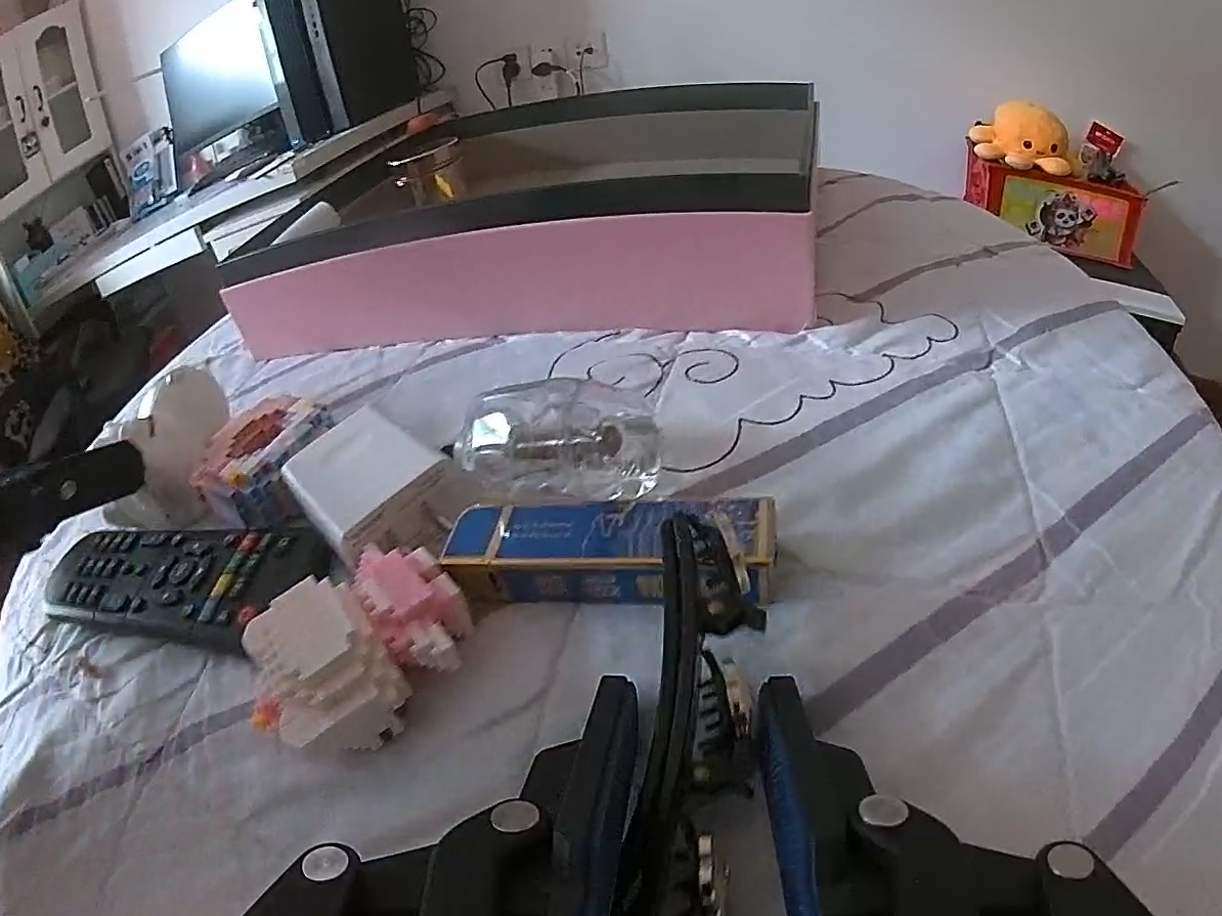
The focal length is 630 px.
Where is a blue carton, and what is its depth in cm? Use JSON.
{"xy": [503, 552], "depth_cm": 13.9}
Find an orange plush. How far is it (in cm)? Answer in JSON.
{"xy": [1026, 136], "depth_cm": 78.9}
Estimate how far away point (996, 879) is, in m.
0.06
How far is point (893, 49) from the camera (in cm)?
87.0
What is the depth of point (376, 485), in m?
0.15
